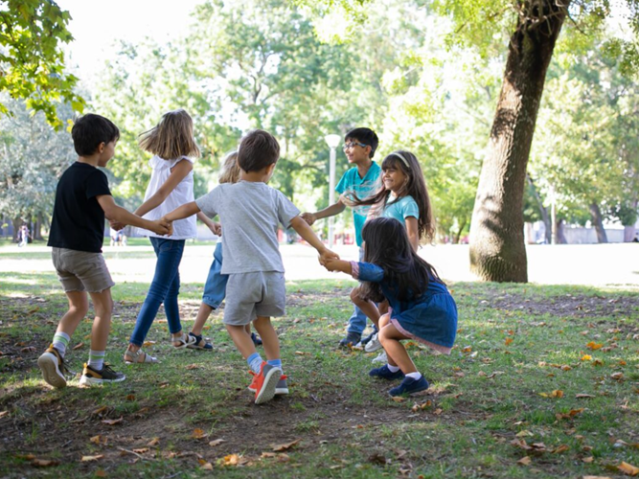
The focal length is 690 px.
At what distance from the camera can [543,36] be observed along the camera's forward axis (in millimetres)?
12330

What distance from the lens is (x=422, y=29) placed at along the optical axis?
43.9 m

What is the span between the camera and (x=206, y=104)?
38.6m

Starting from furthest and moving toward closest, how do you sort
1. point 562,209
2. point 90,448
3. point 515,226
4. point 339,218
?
1. point 339,218
2. point 562,209
3. point 515,226
4. point 90,448

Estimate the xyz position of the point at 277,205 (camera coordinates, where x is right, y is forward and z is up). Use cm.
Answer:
(-27, 446, 22)

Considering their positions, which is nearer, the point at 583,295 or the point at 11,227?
the point at 583,295

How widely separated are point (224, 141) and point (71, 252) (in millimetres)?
34549

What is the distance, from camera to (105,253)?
26060mm

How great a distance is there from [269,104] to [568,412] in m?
37.5

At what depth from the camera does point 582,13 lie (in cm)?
1397

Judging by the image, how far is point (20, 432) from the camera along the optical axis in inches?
155

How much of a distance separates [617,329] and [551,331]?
0.82m

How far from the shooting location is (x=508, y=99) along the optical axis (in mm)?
12566

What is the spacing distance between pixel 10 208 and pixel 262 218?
1590 inches

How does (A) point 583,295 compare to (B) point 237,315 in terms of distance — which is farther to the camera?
(A) point 583,295

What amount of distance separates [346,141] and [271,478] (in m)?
3.53

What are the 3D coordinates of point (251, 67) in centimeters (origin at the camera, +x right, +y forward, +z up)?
(-394, 3989, 997)

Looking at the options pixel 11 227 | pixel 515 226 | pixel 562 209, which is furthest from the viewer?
pixel 11 227

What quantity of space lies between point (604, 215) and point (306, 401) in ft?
225

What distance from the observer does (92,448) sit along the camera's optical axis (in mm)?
3598

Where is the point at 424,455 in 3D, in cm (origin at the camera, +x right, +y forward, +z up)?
(52, 342, -108)

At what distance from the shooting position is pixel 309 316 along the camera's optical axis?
8438 mm

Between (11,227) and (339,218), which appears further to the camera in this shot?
(11,227)
